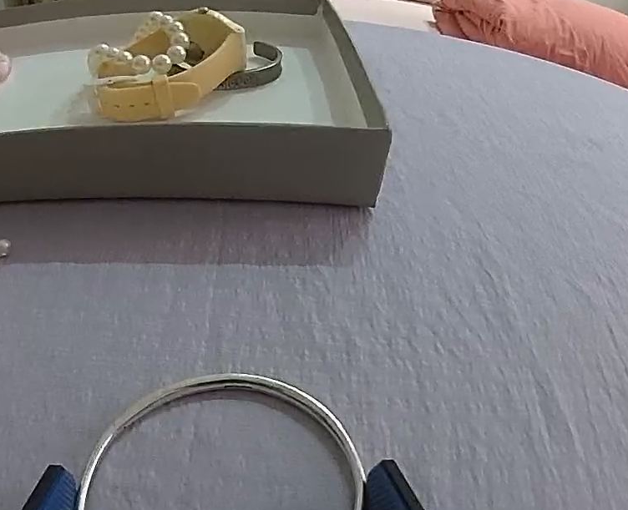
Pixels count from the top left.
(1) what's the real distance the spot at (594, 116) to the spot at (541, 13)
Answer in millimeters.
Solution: approx. 897 mm
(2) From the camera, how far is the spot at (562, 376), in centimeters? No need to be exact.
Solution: approx. 16 cm
